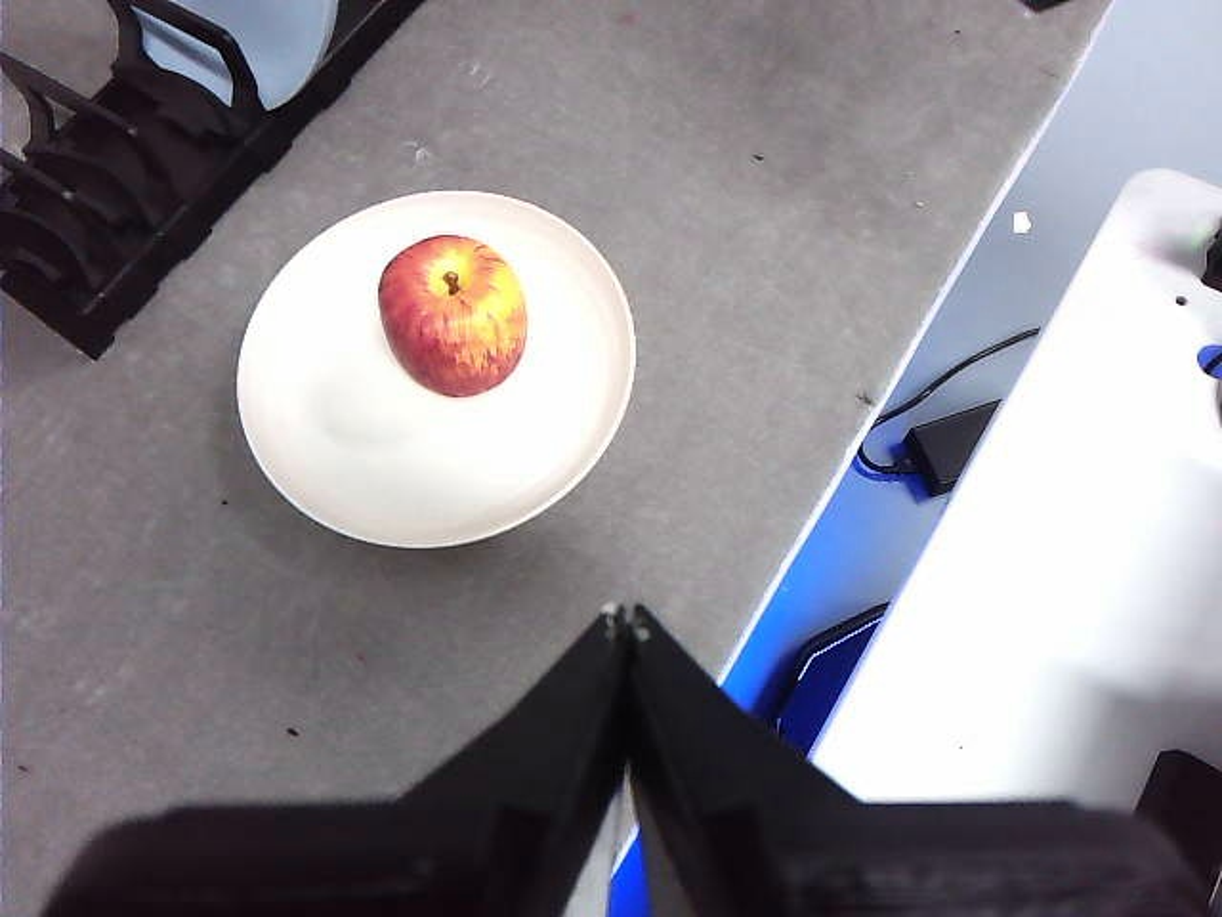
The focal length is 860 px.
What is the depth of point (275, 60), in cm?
48.7
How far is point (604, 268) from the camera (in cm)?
45.9
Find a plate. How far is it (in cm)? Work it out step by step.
Location: (380, 459)
Opposite edges: (237, 369), (634, 369)
Apparent size = 634 - 237 = 397 px
Actual size ≈ 20.1 cm
Distance from the camera = focal length * actual size / apparent size = 860 * 20.1 / 397 = 43.5 cm
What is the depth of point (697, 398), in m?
0.45
